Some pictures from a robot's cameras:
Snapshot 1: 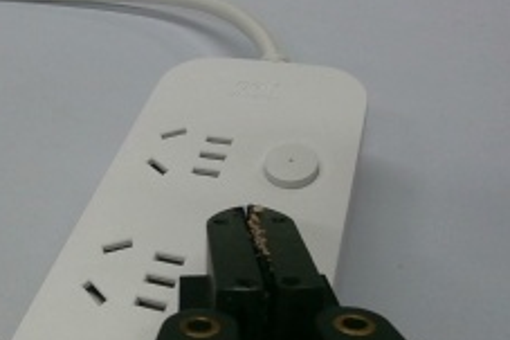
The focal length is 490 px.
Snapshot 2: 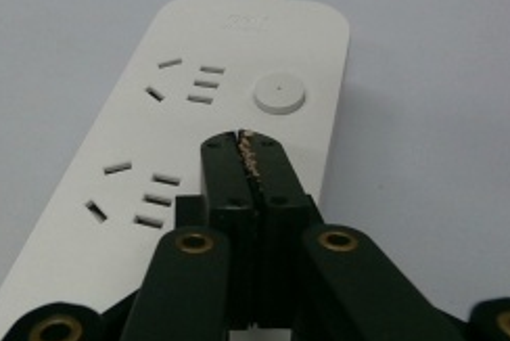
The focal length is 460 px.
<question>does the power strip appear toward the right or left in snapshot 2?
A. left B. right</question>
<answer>A. left</answer>
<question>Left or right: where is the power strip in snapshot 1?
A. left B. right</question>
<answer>A. left</answer>
